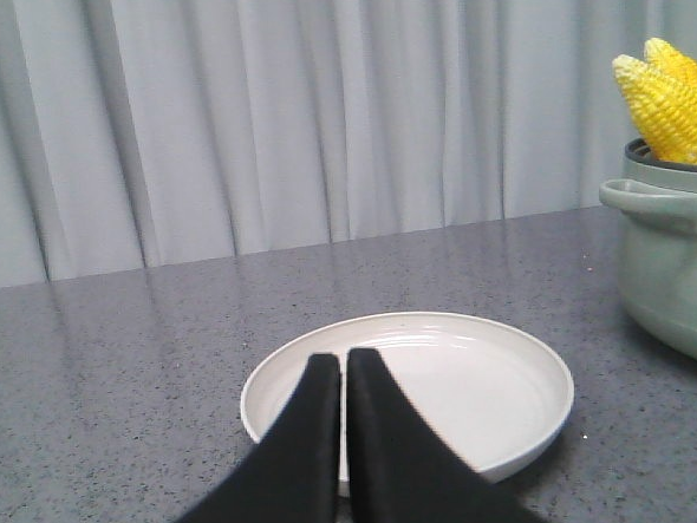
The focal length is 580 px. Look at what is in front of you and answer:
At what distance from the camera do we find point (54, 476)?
361 mm

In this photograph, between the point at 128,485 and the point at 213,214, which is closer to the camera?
the point at 128,485

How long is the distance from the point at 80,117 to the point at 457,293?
1.636 ft

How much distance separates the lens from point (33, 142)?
73.4cm

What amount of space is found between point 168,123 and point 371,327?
1.397 ft

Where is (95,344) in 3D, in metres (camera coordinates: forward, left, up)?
(0.554, 0.237, -0.077)

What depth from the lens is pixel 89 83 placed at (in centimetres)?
70.5

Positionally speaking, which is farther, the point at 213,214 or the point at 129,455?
the point at 213,214

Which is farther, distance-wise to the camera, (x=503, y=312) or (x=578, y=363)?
(x=503, y=312)

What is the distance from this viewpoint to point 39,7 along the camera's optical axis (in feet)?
2.200

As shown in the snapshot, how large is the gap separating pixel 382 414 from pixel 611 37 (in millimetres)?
832

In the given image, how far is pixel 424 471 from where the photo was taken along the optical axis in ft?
0.249

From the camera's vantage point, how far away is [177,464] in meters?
0.358

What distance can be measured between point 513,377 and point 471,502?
33.1 cm

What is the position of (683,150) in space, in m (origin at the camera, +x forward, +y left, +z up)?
(0.366, -0.206, 0.069)

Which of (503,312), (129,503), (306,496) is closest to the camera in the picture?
(306,496)

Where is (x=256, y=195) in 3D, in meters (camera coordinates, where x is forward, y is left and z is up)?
(0.776, 0.121, 0.088)

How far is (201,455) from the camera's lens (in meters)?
0.364

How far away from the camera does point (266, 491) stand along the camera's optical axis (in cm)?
7.2

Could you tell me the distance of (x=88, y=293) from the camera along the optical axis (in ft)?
2.302

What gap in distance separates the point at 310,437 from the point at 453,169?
2.388 ft

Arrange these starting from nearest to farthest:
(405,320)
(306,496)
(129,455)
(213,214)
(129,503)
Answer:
(306,496) → (129,503) → (129,455) → (405,320) → (213,214)

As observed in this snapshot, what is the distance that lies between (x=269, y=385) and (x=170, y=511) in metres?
0.100
